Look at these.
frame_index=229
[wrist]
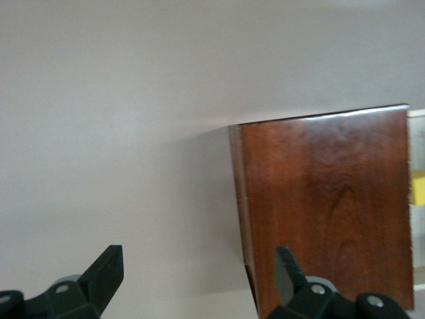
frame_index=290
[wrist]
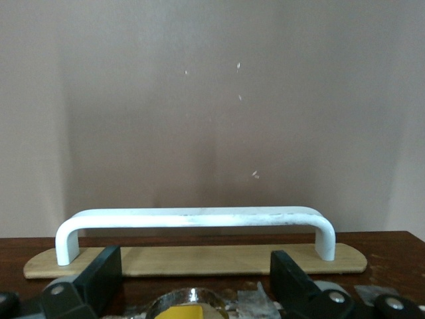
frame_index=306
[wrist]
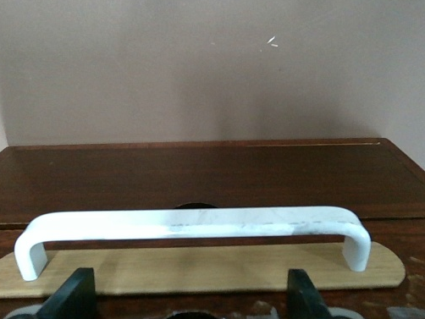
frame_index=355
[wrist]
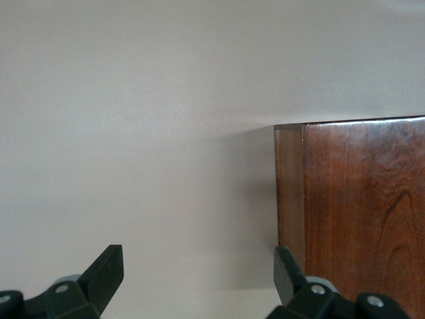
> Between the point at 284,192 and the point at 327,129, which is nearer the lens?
the point at 327,129
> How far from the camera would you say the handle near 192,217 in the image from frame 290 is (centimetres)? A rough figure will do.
17 cm
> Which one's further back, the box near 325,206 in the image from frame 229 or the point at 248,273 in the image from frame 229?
the point at 248,273 in the image from frame 229
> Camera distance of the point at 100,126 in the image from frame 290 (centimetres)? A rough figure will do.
29 cm
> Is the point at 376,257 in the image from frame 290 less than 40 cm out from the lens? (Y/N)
Y
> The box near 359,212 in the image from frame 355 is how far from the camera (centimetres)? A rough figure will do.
41 cm
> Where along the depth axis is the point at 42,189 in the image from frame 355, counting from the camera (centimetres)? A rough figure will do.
64 cm
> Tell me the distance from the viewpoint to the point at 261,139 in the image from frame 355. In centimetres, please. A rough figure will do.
61 cm
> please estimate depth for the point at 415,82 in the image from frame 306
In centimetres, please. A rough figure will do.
28 cm
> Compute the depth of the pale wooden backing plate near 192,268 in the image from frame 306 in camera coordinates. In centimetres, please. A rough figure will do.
16 cm
